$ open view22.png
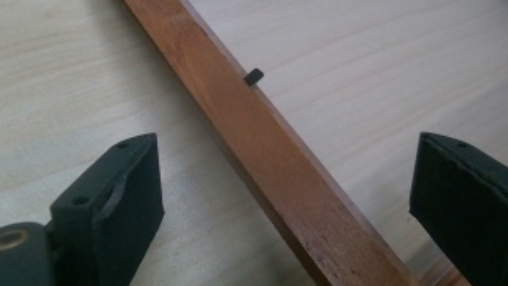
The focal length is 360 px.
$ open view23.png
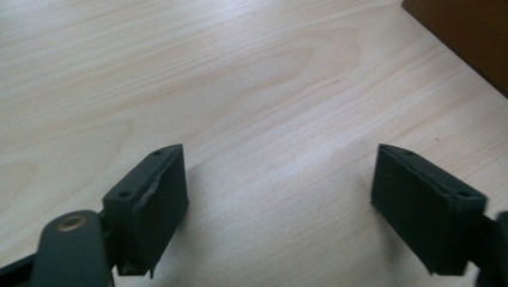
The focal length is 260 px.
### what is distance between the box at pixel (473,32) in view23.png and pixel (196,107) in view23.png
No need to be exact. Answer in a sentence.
The box at pixel (473,32) in view23.png and pixel (196,107) in view23.png sit about 14 cm from each other.

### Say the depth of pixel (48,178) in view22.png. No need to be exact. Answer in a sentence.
Measured from the camera, pixel (48,178) in view22.png is 12 cm away.

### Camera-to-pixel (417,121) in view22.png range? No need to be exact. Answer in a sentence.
The camera is separated from pixel (417,121) in view22.png by 17 cm.

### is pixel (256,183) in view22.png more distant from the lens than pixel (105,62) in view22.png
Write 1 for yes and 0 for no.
0

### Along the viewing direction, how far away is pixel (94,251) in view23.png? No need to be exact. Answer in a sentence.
The distance from the camera to pixel (94,251) in view23.png is 5 cm.

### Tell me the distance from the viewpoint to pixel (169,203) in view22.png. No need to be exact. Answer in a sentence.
The camera is separated from pixel (169,203) in view22.png by 12 cm.

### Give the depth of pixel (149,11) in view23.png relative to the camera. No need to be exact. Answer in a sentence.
The z-distance from the camera to pixel (149,11) in view23.png is 15 cm.

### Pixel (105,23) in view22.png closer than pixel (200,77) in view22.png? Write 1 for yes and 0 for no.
0

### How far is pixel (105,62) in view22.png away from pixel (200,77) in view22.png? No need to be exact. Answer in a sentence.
Between pixel (105,62) in view22.png and pixel (200,77) in view22.png, the distance is 6 cm.

